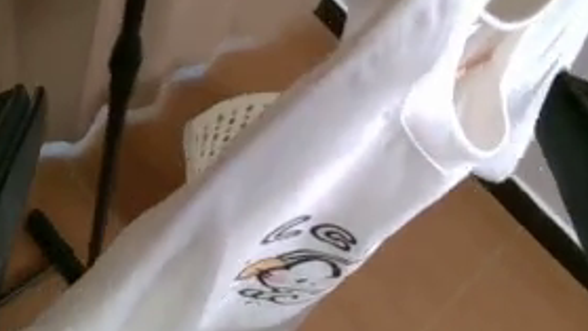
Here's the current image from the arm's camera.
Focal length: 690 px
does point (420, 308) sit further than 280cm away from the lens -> No
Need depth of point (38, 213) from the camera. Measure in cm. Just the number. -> 141.0
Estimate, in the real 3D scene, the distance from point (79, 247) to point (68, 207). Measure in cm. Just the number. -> 10.1
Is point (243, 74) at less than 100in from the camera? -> Yes
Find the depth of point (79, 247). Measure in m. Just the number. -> 1.419
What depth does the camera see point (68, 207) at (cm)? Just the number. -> 146.5
